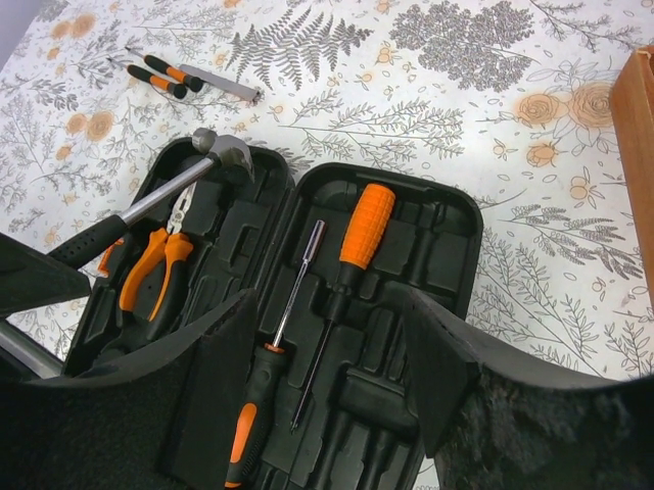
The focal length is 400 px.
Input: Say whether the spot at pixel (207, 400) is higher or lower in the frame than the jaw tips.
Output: The spot at pixel (207, 400) is lower in the frame.
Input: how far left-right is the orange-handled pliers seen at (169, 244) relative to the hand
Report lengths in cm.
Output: It comes to 13.8 centimetres to the left.
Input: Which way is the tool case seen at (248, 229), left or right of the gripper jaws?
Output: That's left.
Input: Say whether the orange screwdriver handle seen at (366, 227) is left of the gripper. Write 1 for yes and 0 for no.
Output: 0
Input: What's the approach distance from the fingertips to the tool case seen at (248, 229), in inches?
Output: Approx. 5.6 inches.
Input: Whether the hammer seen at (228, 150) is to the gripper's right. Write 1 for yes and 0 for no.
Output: 0
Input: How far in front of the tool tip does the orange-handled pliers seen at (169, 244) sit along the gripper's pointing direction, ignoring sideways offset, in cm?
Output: 14.1 centimetres or so.
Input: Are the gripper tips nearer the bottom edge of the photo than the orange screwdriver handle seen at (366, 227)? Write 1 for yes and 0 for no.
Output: 1.
